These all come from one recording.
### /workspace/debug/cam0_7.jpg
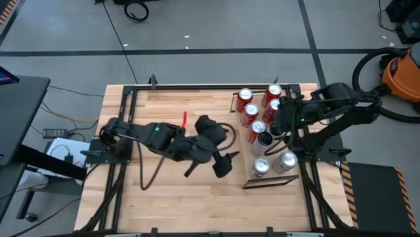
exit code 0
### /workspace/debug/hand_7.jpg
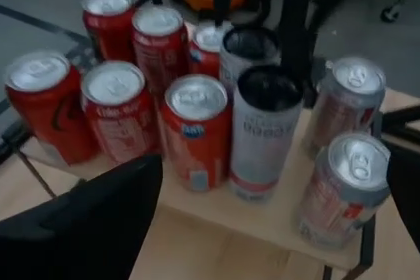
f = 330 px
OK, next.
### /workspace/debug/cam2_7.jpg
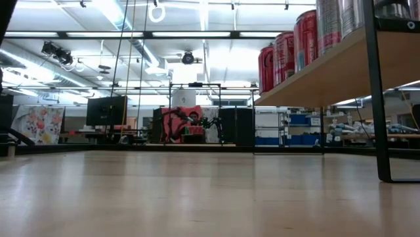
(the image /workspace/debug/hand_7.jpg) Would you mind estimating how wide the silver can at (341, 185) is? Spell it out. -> Fifty-nine millimetres.
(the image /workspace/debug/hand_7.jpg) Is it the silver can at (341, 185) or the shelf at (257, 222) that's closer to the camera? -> The silver can.
